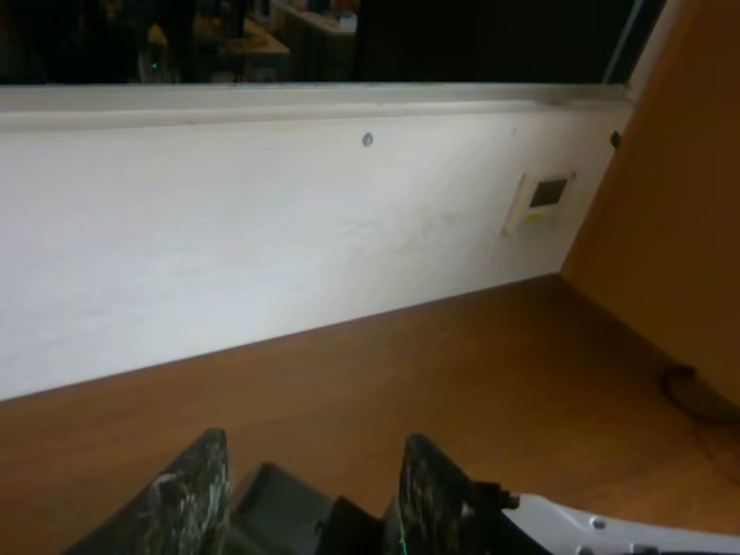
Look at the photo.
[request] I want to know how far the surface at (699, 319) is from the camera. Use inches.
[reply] The camera is 37.1 inches from the surface at (699, 319).
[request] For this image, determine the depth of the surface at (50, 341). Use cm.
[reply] Close to 60.4 centimetres.
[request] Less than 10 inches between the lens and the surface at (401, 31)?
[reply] no
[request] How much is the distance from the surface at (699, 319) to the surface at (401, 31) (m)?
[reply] Close to 0.727 metres.
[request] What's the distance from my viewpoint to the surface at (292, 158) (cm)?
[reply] 63.7 centimetres.
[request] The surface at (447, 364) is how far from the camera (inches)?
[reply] Looks like 33.3 inches.
